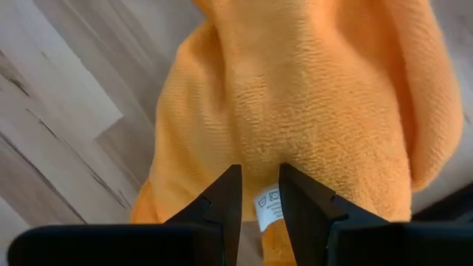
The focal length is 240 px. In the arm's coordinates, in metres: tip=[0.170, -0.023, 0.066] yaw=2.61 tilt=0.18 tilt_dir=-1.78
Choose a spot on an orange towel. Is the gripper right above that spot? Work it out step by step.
Orange towel: pixel (254, 148)
Going straight down, the gripper lands at: (264, 170)
Gap right in the image ≈ -0.005 m
Gap up in the image ≈ 0.010 m
Image right, in the arm's axes = (cos(yaw), sin(yaw)) = (cos(2.61), sin(2.61)) = (-0.862, 0.507)
Image up, in the arm's axes = (-sin(yaw), cos(yaw)) = (-0.507, -0.862)
Move = gap right * image right + gap up * image up = -0.005 * (-0.862, 0.507) + 0.010 * (-0.507, -0.862) = (-0.001, -0.011) m
New position = tip + move = (0.170, -0.023) + (-0.001, -0.011) = (0.169, -0.034) m
Length of the move = sqrt((-0.001)^2 + (-0.011)^2) = 0.011 m
Lined up (within 0.02 m)? 0.011 < 0.02, so yes
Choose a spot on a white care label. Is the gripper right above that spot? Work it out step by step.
White care label: pixel (264, 208)
Going straight down, the gripper lands at: (264, 170)
Gap right in the image ≈ 0.000 m
Gap up in the image ≈ -0.018 m
Image right, in the arm's axes = (cos(yaw), sin(yaw)) = (cos(2.61), sin(2.61)) = (-0.862, 0.507)
Image up, in the arm's axes = (-sin(yaw), cos(yaw)) = (-0.507, -0.862)
Move = gap right * image right + gap up * image up = 0.000 * (-0.862, 0.507) + (-0.018) * (-0.507, -0.862) = (0.009, 0.016) m
New position = tip + move = (0.170, -0.023) + (0.009, 0.016) = (0.179, -0.007) m
Length of the move = sqrt(0.009^2 + 0.016^2) = 0.018 m
Lined up (within 0.02 m)? 0.018 < 0.02, so yes
